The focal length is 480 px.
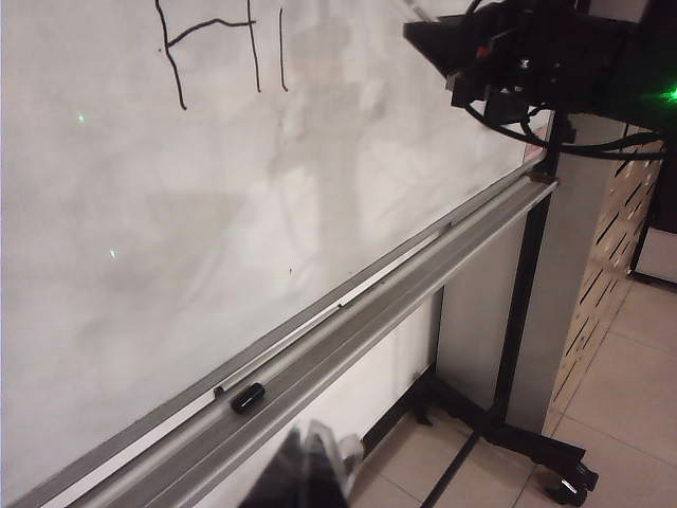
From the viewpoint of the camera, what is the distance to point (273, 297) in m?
0.490

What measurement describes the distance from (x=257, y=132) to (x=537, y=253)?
3.328ft

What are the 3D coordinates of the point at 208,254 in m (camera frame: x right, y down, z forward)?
(-0.116, -0.001, 0.403)

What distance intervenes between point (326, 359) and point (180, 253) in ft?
0.703

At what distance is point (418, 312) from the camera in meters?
1.497

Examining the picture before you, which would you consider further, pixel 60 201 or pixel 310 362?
pixel 310 362

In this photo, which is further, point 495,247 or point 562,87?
point 495,247

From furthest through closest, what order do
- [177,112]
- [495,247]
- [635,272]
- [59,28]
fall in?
1. [635,272]
2. [495,247]
3. [177,112]
4. [59,28]

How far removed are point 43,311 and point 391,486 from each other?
53.72 inches

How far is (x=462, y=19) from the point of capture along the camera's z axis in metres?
0.332

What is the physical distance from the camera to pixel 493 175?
87.2 cm

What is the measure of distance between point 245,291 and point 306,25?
0.240m

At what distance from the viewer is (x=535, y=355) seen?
138.7 centimetres

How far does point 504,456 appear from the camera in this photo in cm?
153.8

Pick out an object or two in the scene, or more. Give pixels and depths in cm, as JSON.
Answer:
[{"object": "tiled floor", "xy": [614, 403], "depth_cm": 173.0}, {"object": "small black cap", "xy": [248, 397], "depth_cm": 46.7}, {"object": "whiteboard tray", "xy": [349, 339], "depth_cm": 55.2}]

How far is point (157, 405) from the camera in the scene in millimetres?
415

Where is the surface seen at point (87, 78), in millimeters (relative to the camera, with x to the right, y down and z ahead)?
(-153, -104, 284)

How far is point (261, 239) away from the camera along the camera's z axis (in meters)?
0.448
